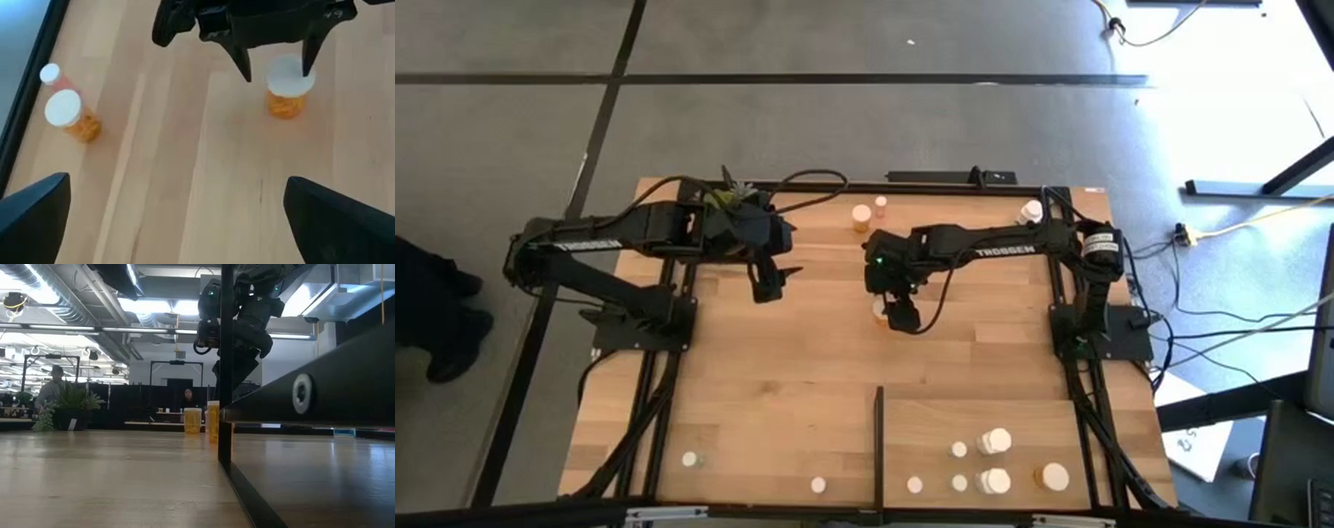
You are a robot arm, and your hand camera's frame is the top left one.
What lateral correction lines the TCP up with the white-capped orange bottle at (288, 90)? A rough figure will do.
Answer: Close to 12 centimeters right.
Estimate the camera's range to the white-capped orange bottle at (288, 90). A rough figure will do.
Answer: Maybe 32 centimeters.
